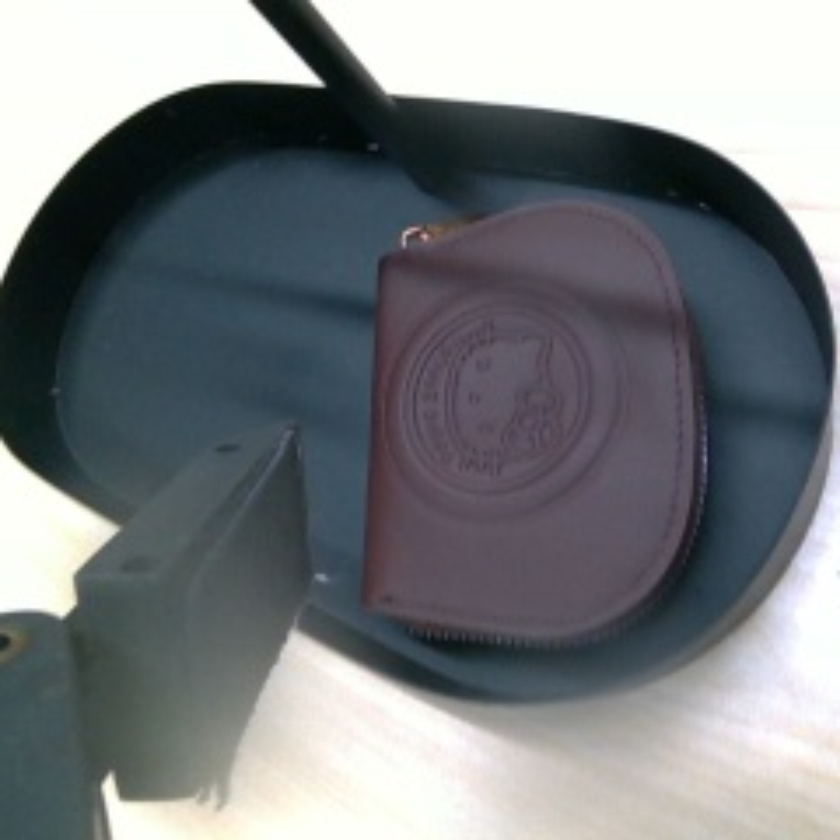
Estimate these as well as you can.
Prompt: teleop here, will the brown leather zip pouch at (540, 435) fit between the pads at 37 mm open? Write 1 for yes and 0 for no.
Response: 0

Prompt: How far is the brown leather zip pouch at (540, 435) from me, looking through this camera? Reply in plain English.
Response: Maybe 178 mm.

